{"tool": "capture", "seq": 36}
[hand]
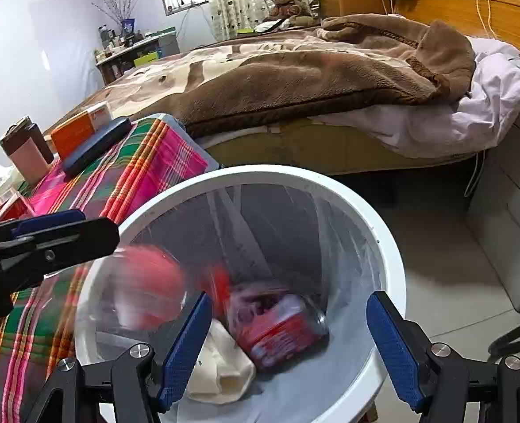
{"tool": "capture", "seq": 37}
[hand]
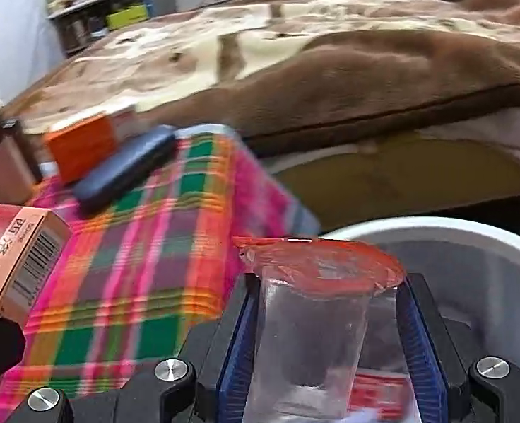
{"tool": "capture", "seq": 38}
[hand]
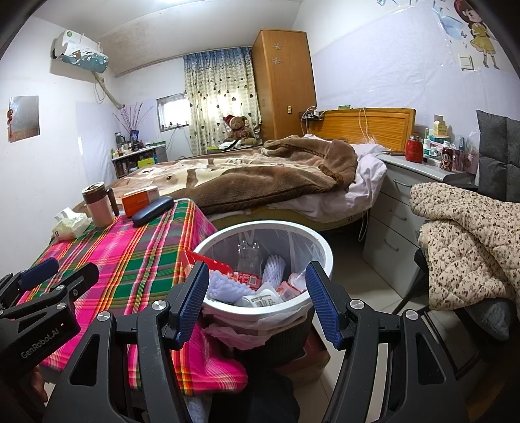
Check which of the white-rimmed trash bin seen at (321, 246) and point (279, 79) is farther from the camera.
Point (279, 79).
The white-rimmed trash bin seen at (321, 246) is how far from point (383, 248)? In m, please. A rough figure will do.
0.69 m.
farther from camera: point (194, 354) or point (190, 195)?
Point (190, 195).
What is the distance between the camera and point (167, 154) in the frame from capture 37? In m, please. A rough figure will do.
0.52 m.
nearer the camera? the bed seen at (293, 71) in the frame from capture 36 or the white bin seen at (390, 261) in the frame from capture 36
The white bin.
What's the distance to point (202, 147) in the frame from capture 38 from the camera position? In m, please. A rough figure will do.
2.70 m.
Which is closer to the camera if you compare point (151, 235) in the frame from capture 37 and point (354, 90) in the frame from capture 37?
Point (151, 235) in the frame from capture 37.
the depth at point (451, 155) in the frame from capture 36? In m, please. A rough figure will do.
0.52 m.
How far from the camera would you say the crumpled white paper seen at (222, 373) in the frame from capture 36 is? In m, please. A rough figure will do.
0.20 m.
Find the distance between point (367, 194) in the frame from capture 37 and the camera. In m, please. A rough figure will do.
0.71 m.
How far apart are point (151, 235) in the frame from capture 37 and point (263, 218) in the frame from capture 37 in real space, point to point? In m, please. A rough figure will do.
0.15 m.
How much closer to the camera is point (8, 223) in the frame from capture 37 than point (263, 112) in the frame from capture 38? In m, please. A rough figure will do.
2.21 m.
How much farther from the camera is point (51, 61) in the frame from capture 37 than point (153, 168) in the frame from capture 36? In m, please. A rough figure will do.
1.97 m.
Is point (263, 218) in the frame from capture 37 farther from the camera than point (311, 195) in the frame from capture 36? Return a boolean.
True
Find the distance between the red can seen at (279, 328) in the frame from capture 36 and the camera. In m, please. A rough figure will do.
0.23 m.
